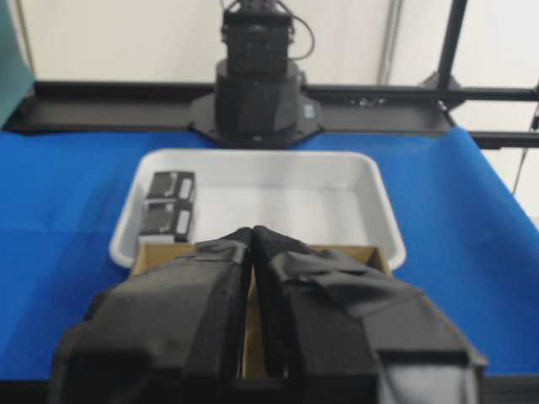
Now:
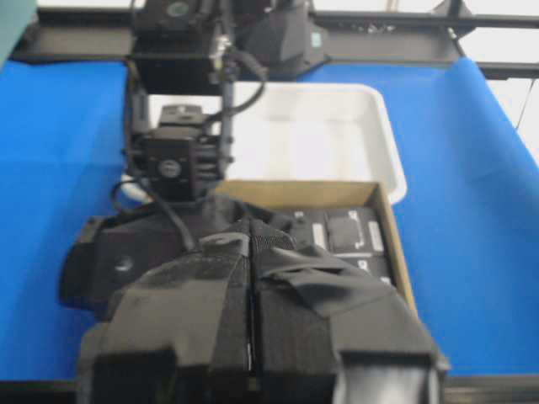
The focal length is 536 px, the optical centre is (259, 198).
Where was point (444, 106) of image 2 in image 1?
[439, 174]
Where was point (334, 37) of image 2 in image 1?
[327, 109]
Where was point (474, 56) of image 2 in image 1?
[466, 126]
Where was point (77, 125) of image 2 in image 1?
[68, 194]
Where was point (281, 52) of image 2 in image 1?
[274, 122]
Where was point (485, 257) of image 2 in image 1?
[491, 325]
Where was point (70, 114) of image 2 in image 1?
[61, 182]
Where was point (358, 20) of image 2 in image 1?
[350, 93]
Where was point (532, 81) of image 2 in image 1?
[525, 150]
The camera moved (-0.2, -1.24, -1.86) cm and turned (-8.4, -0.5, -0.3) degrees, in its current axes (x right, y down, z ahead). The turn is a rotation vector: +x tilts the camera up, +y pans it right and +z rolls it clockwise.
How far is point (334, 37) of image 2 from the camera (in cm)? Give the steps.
In image 1: (327, 109)
Lens distortion: small
With the camera's turn undone = (327, 109) rotated by (8.4, 0.5, 0.3) degrees = (335, 26)
Shift in y = 26 - 37 = -11 px
Pixels from centre = 26 - 198 = -172 px
Depth = (focal length * move down - pixels from centre * move ahead) / shift = (536 * (-1.24) - (-172) * (-1.86)) / (-11) = (-664.64 - 319.92) / (-11) = -984.56 / (-11) = 89.5 cm
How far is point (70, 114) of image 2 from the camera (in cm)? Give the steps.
In image 1: (61, 182)
Lens distortion: small
With the camera's turn undone = (61, 182) rotated by (8.4, 0.5, 0.3) degrees = (64, 102)
Shift in y = 102 - 114 = -12 px
Pixels from centre = 102 - 198 = -96 px
Depth = (focal length * move down - pixels from centre * move ahead) / shift = (536 * (-1.24) - (-96) * (-1.86)) / (-12) = (-664.64 - 178.56) / (-12) = -843.2 / (-12) = 70.3 cm
